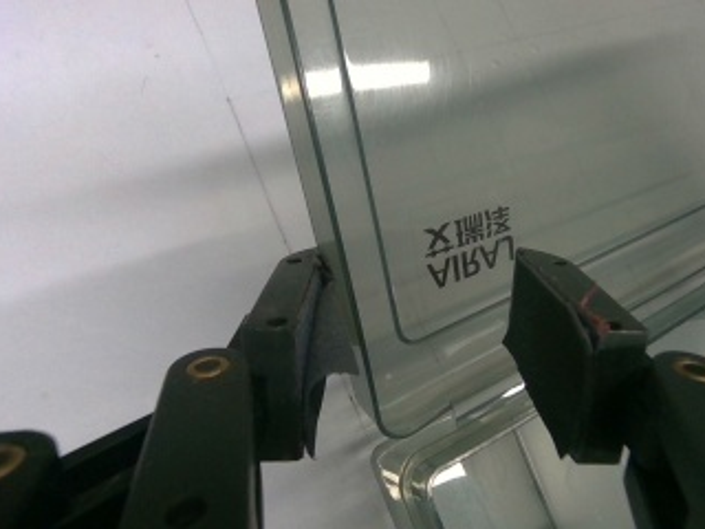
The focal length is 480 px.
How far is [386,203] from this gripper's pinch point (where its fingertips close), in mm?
56

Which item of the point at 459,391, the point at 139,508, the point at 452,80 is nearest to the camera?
the point at 139,508

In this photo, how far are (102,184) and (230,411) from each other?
0.105m

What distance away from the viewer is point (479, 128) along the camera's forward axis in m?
0.178

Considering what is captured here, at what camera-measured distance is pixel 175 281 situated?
138mm

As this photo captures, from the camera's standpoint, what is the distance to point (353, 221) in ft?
0.511

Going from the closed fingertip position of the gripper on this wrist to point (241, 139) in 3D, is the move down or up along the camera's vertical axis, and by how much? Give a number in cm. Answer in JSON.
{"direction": "up", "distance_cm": 4.7}

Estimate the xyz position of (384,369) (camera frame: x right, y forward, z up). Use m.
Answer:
(0.010, 0.142, -0.031)

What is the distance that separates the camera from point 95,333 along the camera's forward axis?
0.427ft

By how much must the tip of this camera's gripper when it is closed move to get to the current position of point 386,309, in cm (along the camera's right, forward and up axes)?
(-0.4, 3.8, -0.7)

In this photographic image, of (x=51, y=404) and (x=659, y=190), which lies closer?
(x=51, y=404)

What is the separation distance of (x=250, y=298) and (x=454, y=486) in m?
0.083

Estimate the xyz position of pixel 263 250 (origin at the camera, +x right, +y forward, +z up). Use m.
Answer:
(-0.027, 0.147, 0.004)

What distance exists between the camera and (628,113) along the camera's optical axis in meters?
0.201

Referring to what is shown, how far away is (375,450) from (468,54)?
5.78 inches

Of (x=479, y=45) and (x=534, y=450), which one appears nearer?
(x=534, y=450)

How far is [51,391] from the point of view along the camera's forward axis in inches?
4.90

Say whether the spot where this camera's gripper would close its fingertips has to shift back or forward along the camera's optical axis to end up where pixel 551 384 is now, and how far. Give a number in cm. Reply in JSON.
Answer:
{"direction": "back", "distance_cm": 2.9}

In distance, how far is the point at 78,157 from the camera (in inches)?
5.52

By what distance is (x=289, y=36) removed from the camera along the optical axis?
16.3cm

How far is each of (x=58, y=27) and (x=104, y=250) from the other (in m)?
0.072

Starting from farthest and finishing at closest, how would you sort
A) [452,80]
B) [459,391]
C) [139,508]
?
[452,80] > [459,391] > [139,508]

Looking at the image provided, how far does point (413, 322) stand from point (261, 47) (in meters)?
0.106

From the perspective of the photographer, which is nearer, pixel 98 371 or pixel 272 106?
pixel 98 371

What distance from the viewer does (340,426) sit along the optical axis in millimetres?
139

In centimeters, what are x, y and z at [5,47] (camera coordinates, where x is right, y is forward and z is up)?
(-10.1, 14.3, 6.3)
